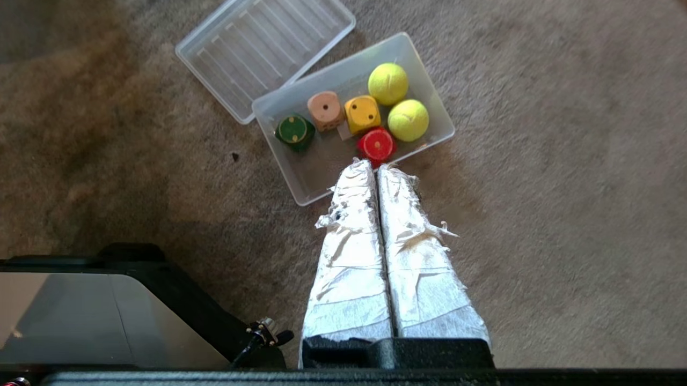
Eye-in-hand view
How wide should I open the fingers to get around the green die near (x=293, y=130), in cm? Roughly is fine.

6 cm.

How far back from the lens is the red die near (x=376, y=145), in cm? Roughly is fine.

55 cm.

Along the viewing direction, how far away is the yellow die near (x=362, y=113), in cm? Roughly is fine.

55 cm.

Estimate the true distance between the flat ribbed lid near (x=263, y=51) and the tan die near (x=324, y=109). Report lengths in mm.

170 mm.

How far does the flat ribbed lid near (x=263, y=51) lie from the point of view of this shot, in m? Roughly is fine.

0.60 m.

